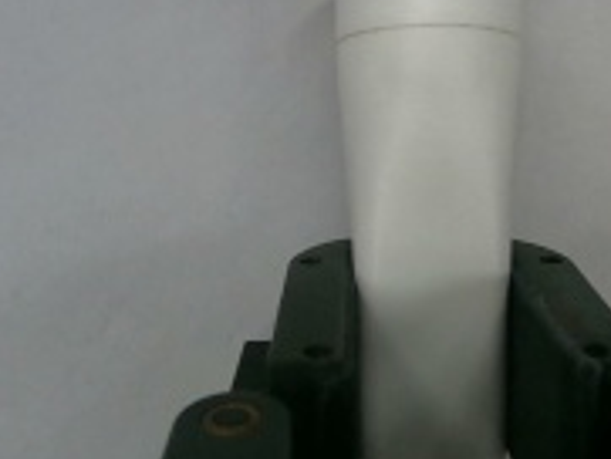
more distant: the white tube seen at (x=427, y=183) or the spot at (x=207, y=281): spot at (x=207, y=281)
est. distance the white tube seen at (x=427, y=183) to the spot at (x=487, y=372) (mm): 22
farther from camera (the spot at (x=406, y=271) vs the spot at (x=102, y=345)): spot at (x=102, y=345)
